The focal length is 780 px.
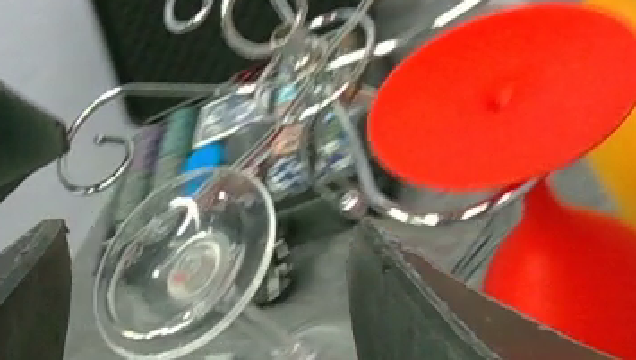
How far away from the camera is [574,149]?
0.627 ft

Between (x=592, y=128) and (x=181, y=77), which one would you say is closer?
(x=592, y=128)

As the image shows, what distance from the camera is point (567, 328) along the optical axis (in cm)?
24.9

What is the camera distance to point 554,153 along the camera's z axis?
0.635 ft

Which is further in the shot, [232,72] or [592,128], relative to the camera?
[232,72]

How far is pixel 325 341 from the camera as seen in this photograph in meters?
0.641

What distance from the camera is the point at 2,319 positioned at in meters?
0.096

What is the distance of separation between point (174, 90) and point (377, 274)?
2.585ft

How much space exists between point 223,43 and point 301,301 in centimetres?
33.0

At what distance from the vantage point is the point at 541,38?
227 millimetres

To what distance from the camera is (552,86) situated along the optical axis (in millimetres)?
212

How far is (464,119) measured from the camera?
219 mm

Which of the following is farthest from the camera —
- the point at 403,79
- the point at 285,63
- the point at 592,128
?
the point at 285,63

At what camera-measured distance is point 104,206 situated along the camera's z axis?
1.026 metres

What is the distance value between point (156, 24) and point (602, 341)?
740 mm

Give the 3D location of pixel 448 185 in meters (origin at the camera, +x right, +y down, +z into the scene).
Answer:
(0.032, 0.001, 0.201)

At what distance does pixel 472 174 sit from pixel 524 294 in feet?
0.235

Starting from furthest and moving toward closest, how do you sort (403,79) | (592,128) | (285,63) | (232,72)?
(232,72) > (285,63) > (403,79) > (592,128)

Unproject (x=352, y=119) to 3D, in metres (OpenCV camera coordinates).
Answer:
(0.011, -0.022, 0.278)

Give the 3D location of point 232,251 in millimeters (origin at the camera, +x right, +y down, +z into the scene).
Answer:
(-27, 22, 240)

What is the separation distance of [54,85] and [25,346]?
0.938m

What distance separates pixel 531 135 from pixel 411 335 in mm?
112
